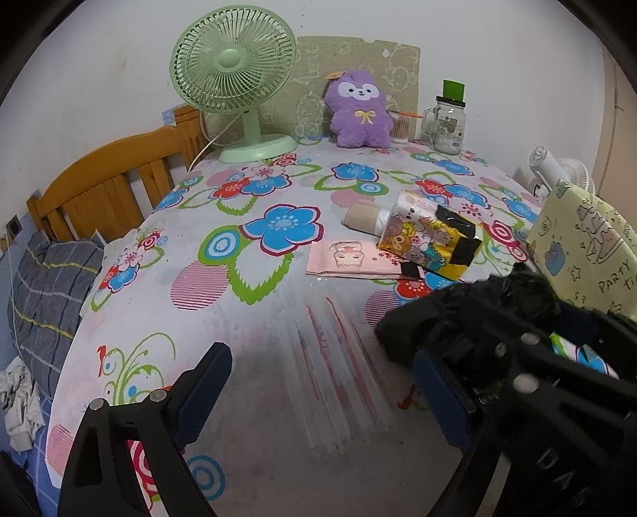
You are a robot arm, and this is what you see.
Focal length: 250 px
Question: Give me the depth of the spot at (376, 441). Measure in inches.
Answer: about 4.2 in

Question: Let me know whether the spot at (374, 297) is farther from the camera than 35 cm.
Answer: no

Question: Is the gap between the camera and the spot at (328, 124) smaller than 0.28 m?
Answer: no

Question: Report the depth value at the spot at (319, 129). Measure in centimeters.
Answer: about 54.8 cm

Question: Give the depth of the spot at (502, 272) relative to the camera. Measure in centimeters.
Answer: about 18.8 cm

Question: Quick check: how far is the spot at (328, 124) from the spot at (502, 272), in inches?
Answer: about 21.5 in

